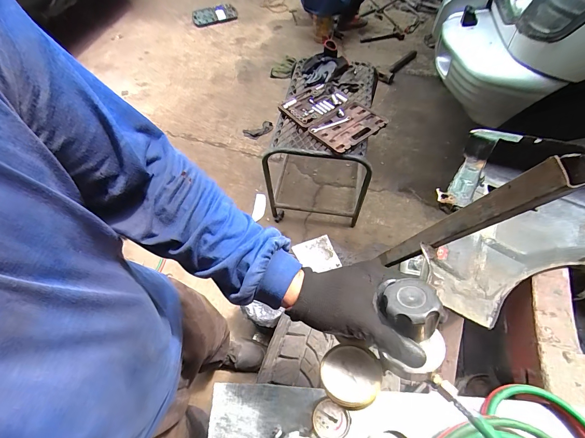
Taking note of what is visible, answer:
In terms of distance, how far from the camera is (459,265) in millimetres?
667

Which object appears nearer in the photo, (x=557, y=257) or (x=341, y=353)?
(x=341, y=353)

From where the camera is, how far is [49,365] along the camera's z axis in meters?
0.22

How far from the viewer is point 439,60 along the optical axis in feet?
4.54

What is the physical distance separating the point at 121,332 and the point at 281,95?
2.23 meters

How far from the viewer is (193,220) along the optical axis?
13.64 inches

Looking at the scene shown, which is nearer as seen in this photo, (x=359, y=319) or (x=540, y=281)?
(x=359, y=319)

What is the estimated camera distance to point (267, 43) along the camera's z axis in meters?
2.47

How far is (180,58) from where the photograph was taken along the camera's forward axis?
2.44 metres

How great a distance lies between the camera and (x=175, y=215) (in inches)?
13.42

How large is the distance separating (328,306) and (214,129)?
6.540 ft

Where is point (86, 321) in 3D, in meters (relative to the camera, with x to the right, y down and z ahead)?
(-0.173, 0.086, 0.256)

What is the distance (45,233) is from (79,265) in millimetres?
58

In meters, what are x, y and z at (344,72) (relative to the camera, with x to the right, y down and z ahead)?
(0.246, -0.691, 1.438)

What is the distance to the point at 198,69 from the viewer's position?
243.3 centimetres

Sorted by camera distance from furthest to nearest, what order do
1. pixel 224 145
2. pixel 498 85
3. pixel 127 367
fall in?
pixel 224 145, pixel 498 85, pixel 127 367

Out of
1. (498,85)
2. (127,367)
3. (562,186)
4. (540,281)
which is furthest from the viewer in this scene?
(498,85)

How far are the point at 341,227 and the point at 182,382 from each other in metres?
1.21

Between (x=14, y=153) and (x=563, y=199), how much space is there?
1.06 meters

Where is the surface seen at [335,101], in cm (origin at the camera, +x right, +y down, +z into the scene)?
(19.4, -52.6, 136.6)

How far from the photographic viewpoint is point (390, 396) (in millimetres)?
537

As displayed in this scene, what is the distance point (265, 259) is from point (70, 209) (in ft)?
0.60

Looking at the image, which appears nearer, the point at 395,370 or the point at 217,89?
the point at 395,370
